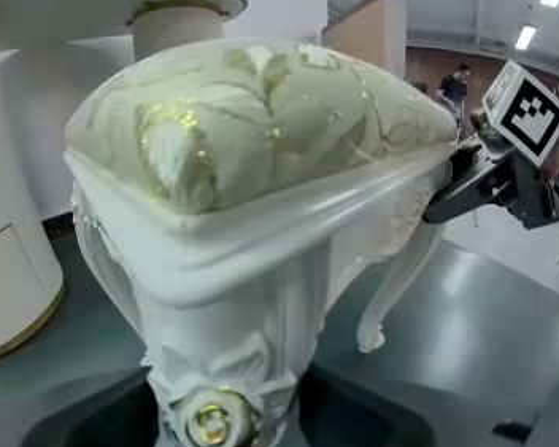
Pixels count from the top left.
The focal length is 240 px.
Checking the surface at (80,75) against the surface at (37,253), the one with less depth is the surface at (37,253).
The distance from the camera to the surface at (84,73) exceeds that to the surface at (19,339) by 34 centimetres.
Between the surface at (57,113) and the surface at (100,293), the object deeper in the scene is the surface at (57,113).
